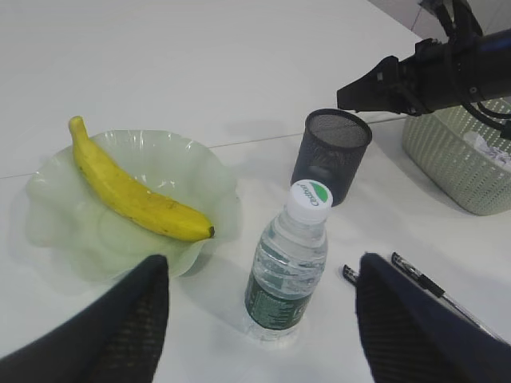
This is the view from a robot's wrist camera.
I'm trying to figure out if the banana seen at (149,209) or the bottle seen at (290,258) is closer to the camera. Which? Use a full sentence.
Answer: Weighing the banana seen at (149,209) against the bottle seen at (290,258) for camera distance, the nearer is the bottle.
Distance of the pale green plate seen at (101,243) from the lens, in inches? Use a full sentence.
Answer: The camera is separated from the pale green plate seen at (101,243) by 16.9 in.
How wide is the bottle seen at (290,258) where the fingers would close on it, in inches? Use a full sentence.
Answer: The breadth of the bottle seen at (290,258) is about 2.2 in.
